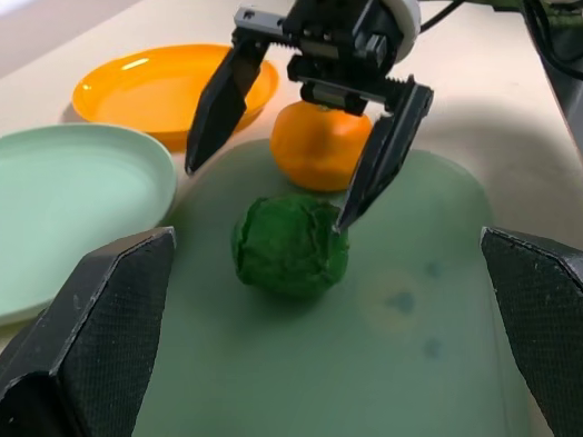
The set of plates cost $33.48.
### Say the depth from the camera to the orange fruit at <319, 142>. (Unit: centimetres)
28

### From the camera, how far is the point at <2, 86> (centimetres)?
47

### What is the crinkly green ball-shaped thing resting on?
It is resting on a green mat or board.

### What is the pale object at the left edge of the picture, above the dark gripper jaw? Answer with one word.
Plate

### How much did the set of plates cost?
The set of plates cost $33.48.

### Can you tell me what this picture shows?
A robot gripper reaches over a table with a crinkly green ball-shaped item and a round orange item, with a pale green plate and an orange plate nearby.

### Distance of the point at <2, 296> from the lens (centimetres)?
24

